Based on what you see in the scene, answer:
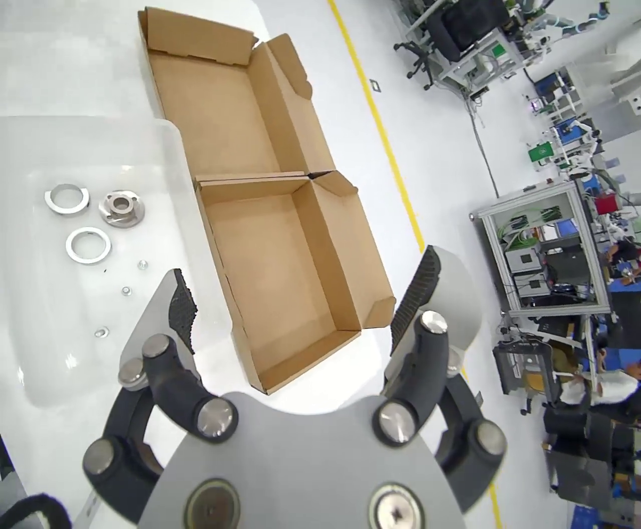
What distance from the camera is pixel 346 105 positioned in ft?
6.34

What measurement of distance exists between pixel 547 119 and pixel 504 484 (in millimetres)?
6996

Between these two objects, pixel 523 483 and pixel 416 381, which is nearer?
pixel 416 381

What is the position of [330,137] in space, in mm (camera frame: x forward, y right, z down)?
(1753, 162, -902)

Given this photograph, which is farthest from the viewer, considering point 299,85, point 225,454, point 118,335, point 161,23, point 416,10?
point 416,10

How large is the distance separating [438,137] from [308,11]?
1879 mm

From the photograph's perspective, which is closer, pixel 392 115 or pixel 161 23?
pixel 161 23

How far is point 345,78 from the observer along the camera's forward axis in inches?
79.41

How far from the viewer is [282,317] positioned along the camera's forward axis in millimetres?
448

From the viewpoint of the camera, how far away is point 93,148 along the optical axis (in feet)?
1.02

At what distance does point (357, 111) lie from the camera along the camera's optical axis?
6.562 feet

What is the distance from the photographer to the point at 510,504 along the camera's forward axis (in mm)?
2218

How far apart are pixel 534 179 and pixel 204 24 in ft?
20.62

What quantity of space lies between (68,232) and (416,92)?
344.9 centimetres

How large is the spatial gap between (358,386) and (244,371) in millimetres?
261

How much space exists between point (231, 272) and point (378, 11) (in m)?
3.90

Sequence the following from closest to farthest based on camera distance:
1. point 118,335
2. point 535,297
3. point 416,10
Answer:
1. point 118,335
2. point 535,297
3. point 416,10

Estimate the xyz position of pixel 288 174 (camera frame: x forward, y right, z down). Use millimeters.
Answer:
(445, -39, -156)

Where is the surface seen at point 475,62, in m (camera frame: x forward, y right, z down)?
(3.000, 2.310, -2.698)

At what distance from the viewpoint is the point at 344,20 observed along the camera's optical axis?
2.23 m

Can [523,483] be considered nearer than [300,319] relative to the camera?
No

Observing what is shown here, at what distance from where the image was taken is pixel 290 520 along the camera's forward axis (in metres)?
0.04

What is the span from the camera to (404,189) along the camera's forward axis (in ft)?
6.98
